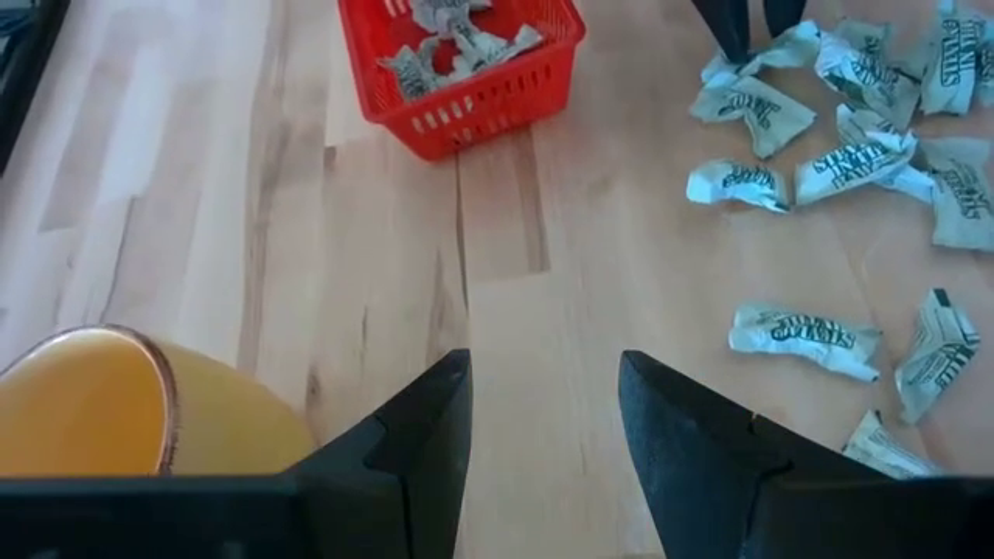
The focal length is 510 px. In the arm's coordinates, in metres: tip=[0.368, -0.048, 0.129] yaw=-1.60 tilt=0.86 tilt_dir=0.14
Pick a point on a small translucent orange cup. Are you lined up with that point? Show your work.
Small translucent orange cup: pixel (121, 406)
Going straight down, the gripper lands at: (583, 462)
Error right in the picture ~ -0.174 m
Error up in the picture ~ 0.015 m
Picture right, in the arm's axes = (cos(yaw), sin(yaw)) = (cos(-1.60), sin(-1.60)) = (-0.029, -1.000)
Picture up, in the arm's axes = (-sin(yaw), cos(yaw)) = (1.000, -0.029)
Move = error right * picture right + error up * picture up = -0.174 * (-0.029, -1.000) + 0.015 * (1.000, -0.029) = (0.020, 0.174) m
Goal = tip + move = (0.368, -0.048) + (0.020, 0.174) = (0.388, 0.126) m
Length of the move = sqrt(0.020**2 + 0.174**2) = 0.175 m
Lined up (within 0.02 m)? 0.175 >= 0.02, so no
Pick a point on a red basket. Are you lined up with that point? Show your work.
Red basket: pixel (513, 93)
Going straight down, the gripper lands at: (583, 462)
Error right in the picture ~ -0.019 m
Error up in the picture ~ 0.172 m
Picture right, in the arm's axes = (cos(yaw), sin(yaw)) = (cos(-1.60), sin(-1.60)) = (-0.029, -1.000)
Picture up, in the arm's axes = (-sin(yaw), cos(yaw)) = (1.000, -0.029)
Move = error right * picture right + error up * picture up = -0.019 * (-0.029, -1.000) + 0.172 * (1.000, -0.029) = (0.173, 0.014) m
Goal = tip + move = (0.368, -0.048) + (0.173, 0.014) = (0.541, -0.034) m
Length of the move = sqrt(0.173**2 + 0.014**2) = 0.174 m
Lined up (within 0.02 m)? 0.174 >= 0.02, so no
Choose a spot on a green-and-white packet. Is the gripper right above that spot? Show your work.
Green-and-white packet: pixel (948, 339)
Going straight down, the gripper lands at: (583, 462)
Error right in the picture ~ 0.140 m
Error up in the picture ~ 0.035 m
Picture right, in the arm's axes = (cos(yaw), sin(yaw)) = (cos(-1.60), sin(-1.60)) = (-0.029, -1.000)
Picture up, in the arm's axes = (-sin(yaw), cos(yaw)) = (1.000, -0.029)
Move = error right * picture right + error up * picture up = 0.140 * (-0.029, -1.000) + 0.035 * (1.000, -0.029) = (0.031, -0.141) m
Goal = tip + move = (0.368, -0.048) + (0.031, -0.141) = (0.399, -0.189) m
Length of the move = sqrt(0.031**2 + (-0.141)**2) = 0.144 m
Lined up (within 0.02 m)? 0.144 >= 0.02, so no
